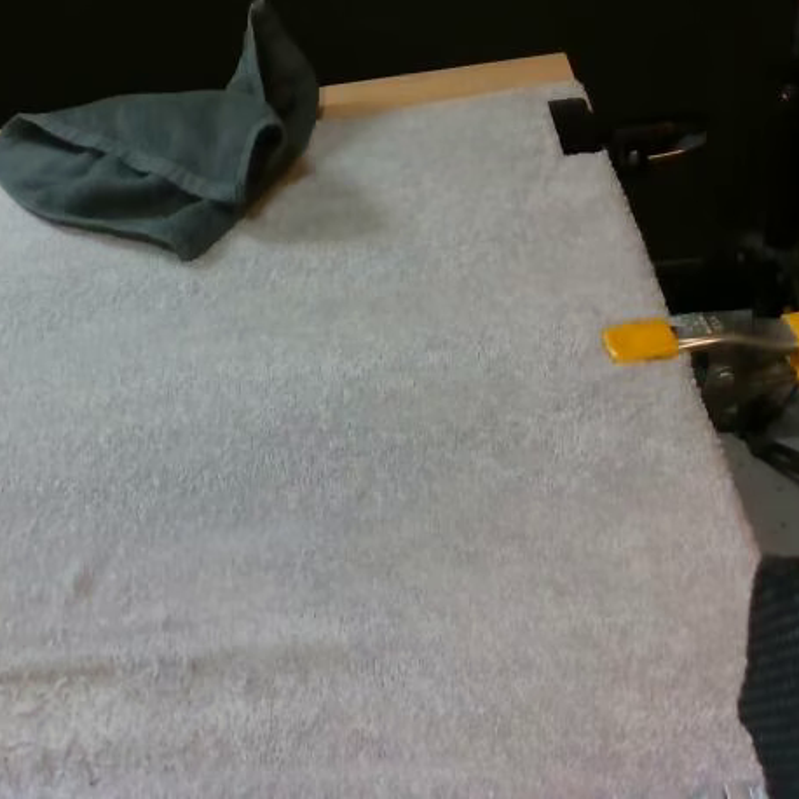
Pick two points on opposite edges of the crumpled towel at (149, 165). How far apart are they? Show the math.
True size: about 21.6 cm
Edge pixels: (40, 219), (317, 82)
Apparent size = sqrt((317 - 40)^2 + (219 - 82)^2) = 309 px
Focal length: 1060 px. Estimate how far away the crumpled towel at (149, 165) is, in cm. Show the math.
Depth = focal length * true size / apparent size = 1060 * 21.6 / 309 = 74.1 cm
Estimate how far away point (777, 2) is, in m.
0.916
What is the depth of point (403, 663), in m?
0.440
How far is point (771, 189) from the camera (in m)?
1.024
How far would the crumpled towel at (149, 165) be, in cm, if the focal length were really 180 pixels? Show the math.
Depth = focal length * true size / apparent size = 180 * 21.6 / 309 = 12.6 cm
